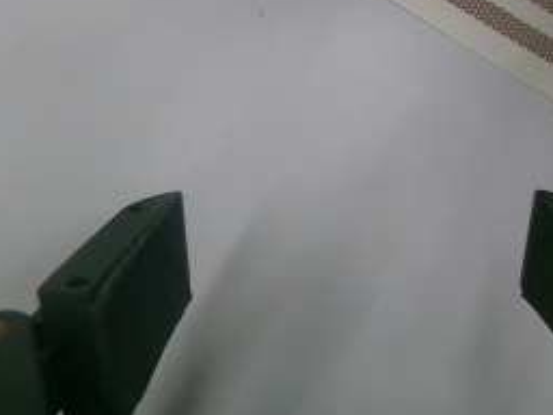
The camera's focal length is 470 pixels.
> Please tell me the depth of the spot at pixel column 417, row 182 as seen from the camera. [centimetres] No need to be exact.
15 cm.
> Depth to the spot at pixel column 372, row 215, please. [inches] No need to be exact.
6 in.
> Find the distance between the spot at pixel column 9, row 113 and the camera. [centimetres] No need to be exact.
15 cm.
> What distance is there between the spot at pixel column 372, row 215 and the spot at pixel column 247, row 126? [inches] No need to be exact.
2 in.
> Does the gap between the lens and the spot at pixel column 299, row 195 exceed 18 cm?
Nope.
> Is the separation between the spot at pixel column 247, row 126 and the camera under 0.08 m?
Nope.
